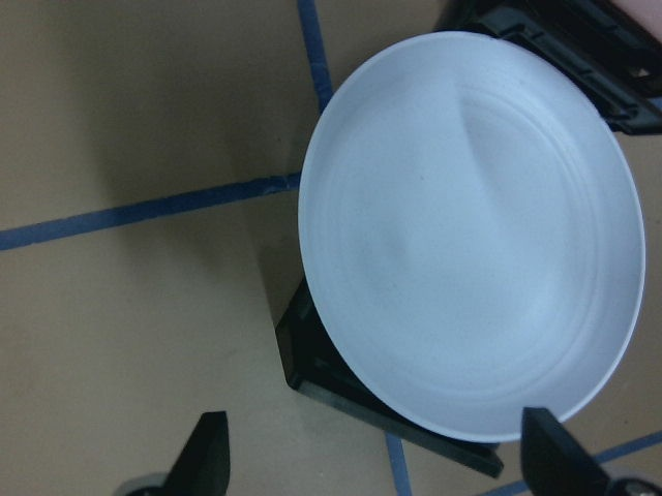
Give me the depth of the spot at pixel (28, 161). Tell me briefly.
From the viewpoint of this photo, the spot at pixel (28, 161) is 242 millimetres away.

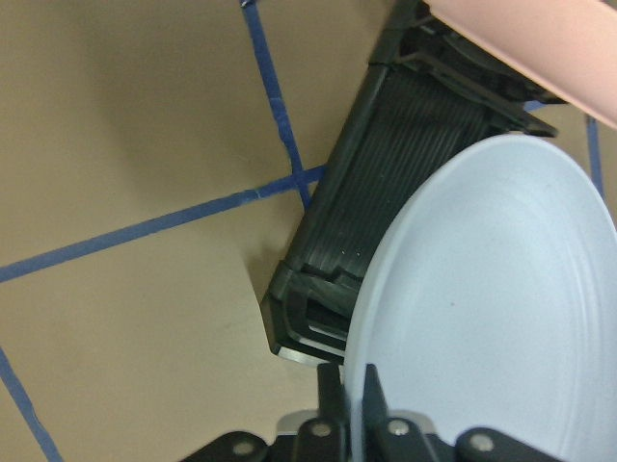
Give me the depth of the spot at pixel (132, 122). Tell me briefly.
From the viewpoint of this photo, the spot at pixel (132, 122) is 315 millimetres away.

